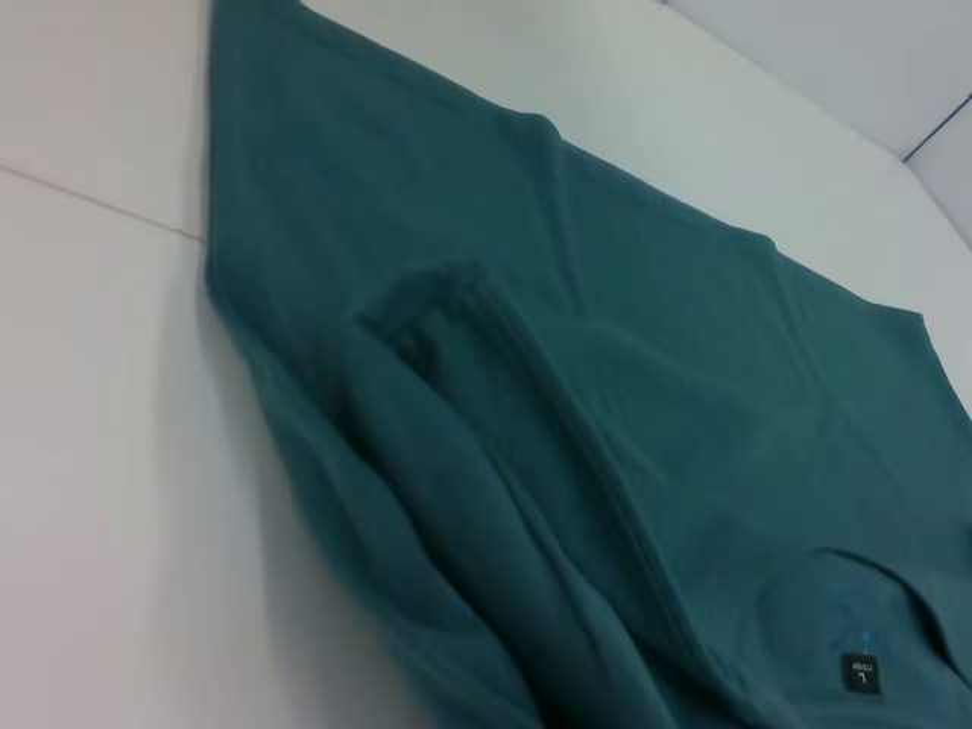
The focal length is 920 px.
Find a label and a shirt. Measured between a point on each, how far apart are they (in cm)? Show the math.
Label: at (861, 672), depth ≈ 36.1 cm
Shirt: at (608, 381), depth ≈ 39.1 cm
Gap across the image ≈ 14.6 cm
Depth gap = 39.1 - 36.1 = 3.0 cm
Straight-line distance = √(gap across the image² + depth gap²) = √(14.6² + 3.0²) = 14.9 cm
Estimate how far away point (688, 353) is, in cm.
44.9
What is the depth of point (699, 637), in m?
0.306
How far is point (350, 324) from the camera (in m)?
0.308
